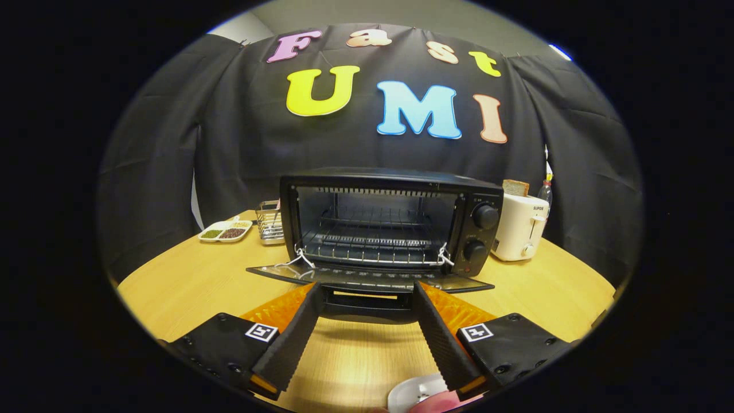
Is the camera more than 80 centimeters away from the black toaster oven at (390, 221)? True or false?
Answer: false
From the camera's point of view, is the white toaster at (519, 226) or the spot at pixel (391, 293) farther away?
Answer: the white toaster at (519, 226)
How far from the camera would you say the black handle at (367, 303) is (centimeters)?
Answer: 14.5 centimeters
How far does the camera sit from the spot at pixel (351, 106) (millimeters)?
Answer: 603 millimeters
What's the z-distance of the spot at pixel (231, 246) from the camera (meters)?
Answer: 0.346 meters
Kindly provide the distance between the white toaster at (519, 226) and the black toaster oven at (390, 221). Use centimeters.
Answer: 30.6 centimeters
